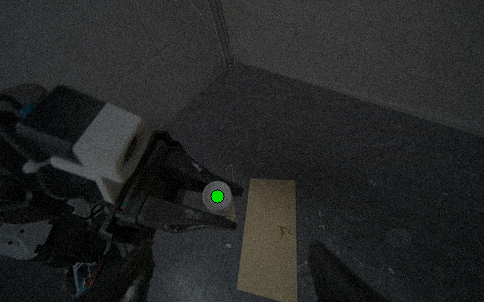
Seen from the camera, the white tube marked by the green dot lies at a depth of 13.9 cm.
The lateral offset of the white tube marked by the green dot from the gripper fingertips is 1.0 cm left.
